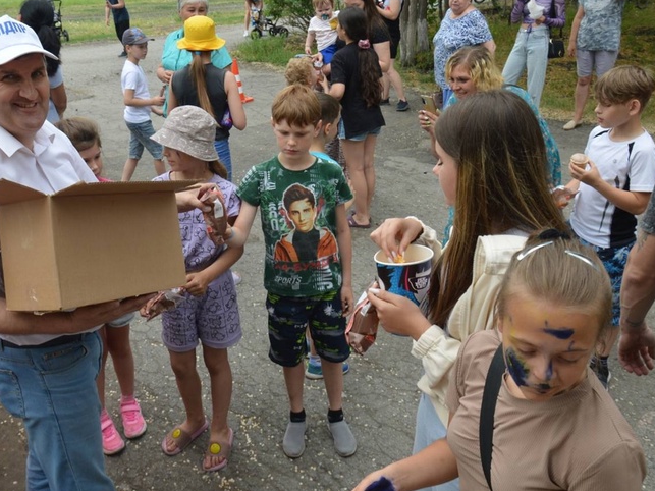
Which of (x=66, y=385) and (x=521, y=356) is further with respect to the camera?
(x=66, y=385)

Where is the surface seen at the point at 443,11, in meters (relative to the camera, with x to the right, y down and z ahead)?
(2.46, -4.99, 13.92)

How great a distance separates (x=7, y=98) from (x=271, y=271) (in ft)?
5.02

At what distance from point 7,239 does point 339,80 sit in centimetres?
420

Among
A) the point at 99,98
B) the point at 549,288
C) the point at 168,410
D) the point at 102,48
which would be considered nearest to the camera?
the point at 549,288

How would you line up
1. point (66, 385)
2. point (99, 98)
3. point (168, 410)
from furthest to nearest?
point (99, 98), point (168, 410), point (66, 385)

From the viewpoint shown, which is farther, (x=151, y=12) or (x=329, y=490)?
(x=151, y=12)

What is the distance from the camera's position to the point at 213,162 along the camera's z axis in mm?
3126

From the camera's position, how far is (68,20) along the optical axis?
23.6 metres

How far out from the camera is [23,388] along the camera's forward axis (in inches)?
85.1

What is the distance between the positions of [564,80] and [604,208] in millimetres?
8474

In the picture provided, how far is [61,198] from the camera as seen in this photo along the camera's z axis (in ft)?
5.75

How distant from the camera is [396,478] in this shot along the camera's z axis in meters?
1.72

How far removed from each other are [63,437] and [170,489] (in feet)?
3.74

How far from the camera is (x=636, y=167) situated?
3.43 meters

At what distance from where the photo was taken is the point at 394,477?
1.72m

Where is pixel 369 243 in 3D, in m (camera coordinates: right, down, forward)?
(0.37, -0.02, 5.88)

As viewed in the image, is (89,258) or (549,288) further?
(89,258)

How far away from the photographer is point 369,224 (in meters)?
6.11

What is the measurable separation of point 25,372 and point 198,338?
3.68 feet

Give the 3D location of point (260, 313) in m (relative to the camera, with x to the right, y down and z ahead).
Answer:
(-0.50, 0.50, 4.82)

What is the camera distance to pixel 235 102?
4833 mm

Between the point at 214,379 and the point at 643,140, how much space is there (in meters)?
2.53
